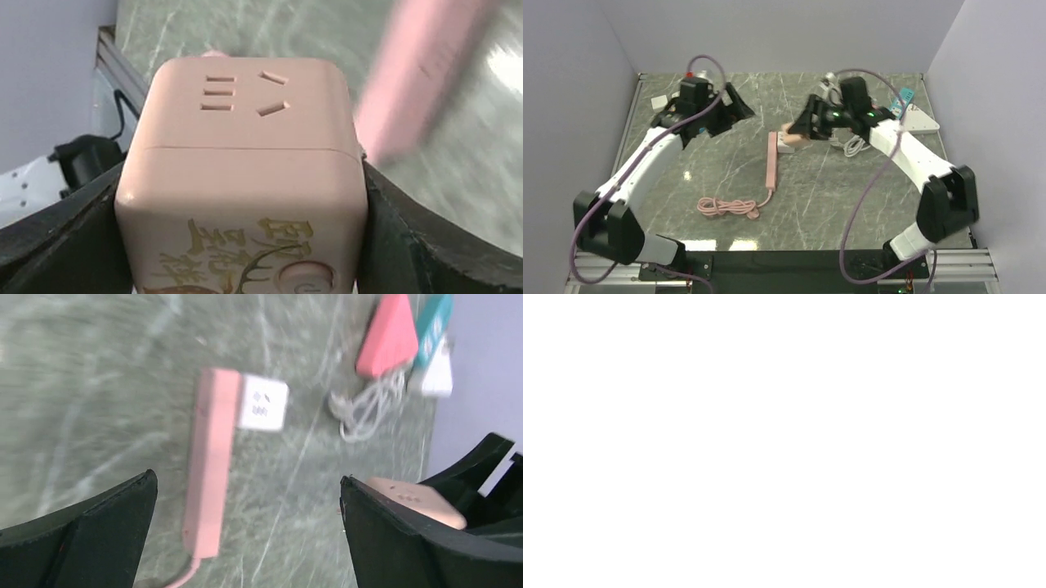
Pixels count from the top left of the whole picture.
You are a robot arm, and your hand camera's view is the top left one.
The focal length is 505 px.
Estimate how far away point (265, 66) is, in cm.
14.3
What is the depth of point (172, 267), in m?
0.117
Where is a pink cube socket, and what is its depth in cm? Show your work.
Location: (244, 184)
Opposite edges: (117, 193), (366, 197)
Apparent span = √((366 − 117)² + (197 − 193)²) = 249 px
True span ≈ 5.5 cm
Depth = focal length × true span ÷ apparent span = 505 × 5.5 ÷ 249 = 11.2 cm
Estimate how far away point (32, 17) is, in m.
0.726
